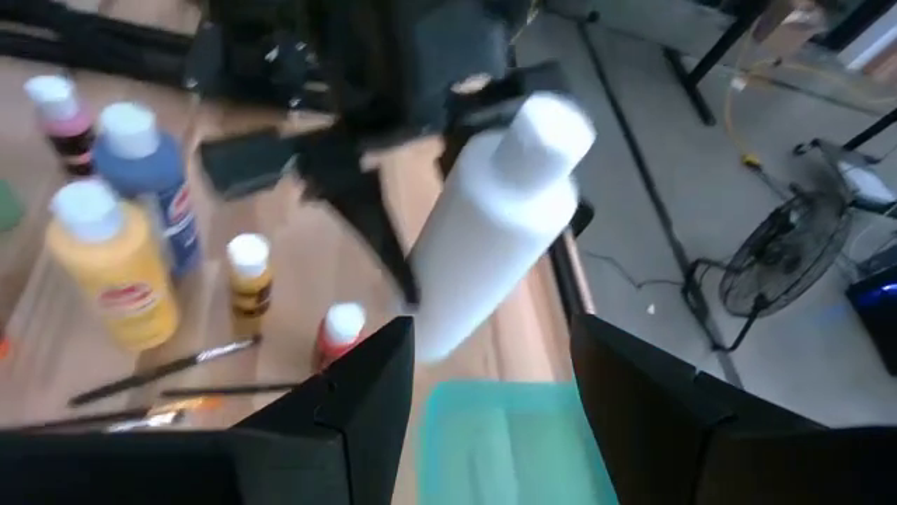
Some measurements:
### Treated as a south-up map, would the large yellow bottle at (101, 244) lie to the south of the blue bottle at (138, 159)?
no

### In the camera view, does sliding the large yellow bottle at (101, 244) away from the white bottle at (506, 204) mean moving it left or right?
left

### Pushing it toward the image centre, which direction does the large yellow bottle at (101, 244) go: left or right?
right

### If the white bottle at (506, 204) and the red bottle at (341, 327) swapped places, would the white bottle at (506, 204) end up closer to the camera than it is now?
no

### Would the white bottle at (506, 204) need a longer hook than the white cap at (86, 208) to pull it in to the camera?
no

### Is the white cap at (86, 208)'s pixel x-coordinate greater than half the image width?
no

